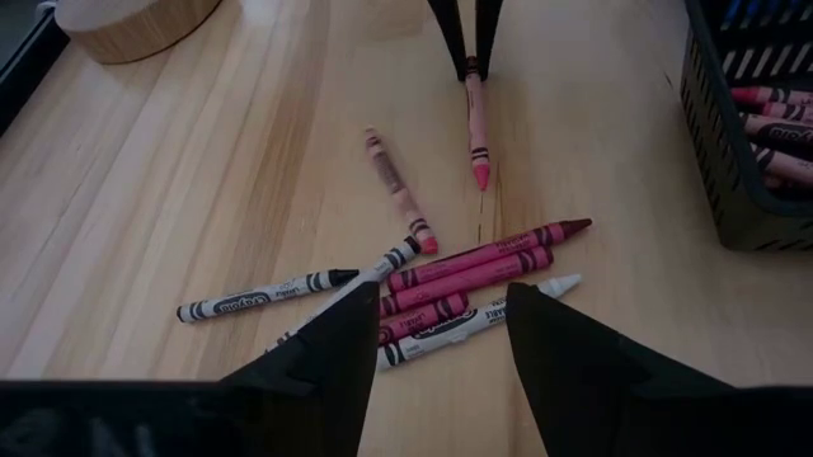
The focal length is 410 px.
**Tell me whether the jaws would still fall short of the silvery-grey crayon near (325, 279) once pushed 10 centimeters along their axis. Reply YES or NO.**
NO

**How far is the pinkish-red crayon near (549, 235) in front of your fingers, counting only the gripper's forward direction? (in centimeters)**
6.8 centimeters

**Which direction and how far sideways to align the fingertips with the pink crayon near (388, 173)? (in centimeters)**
left 2.2 centimeters

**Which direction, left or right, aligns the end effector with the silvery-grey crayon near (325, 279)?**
left

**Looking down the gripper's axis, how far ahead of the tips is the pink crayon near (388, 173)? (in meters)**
0.117 meters

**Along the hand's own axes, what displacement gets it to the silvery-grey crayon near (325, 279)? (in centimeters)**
left 4.9 centimeters, down 3.0 centimeters and forward 7.4 centimeters

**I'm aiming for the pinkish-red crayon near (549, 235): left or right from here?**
right

